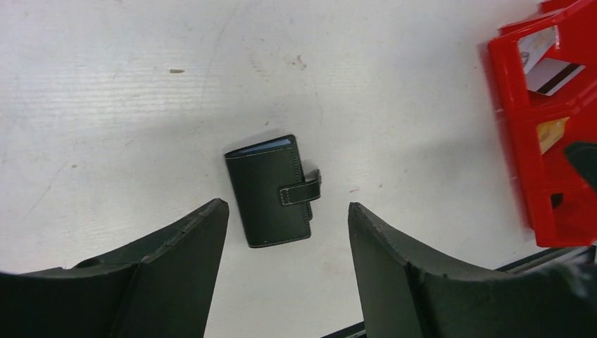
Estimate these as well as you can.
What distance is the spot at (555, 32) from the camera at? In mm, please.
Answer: The depth is 468 mm.
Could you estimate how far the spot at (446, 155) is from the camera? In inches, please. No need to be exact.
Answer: Somewhere near 17 in.
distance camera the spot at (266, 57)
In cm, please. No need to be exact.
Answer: Looks like 31 cm.
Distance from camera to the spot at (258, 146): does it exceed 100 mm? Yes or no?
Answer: Yes
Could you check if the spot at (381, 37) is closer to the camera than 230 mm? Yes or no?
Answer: No
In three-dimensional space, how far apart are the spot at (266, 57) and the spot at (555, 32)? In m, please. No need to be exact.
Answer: That's roughly 0.47 m.
